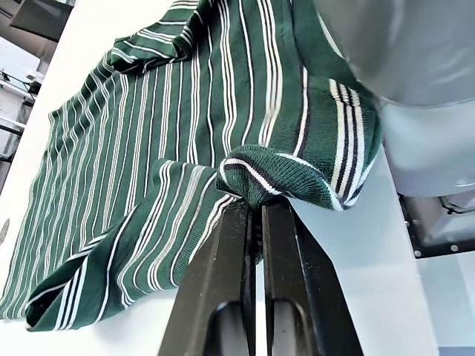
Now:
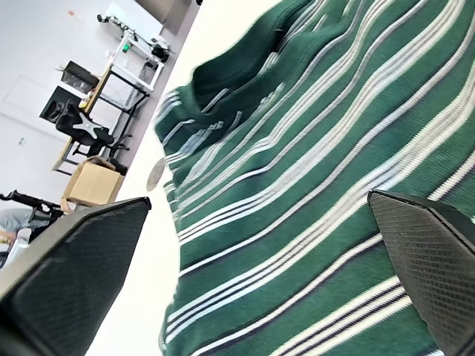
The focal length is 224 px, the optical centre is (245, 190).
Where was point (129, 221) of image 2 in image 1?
on the gripper
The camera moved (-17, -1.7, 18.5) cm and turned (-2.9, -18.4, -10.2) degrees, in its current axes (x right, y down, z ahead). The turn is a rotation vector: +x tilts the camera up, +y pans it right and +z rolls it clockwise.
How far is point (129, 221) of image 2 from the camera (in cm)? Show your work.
Same point in image 1: it moves with the camera, so can't triangulate
Depth ≈ 8.1 cm
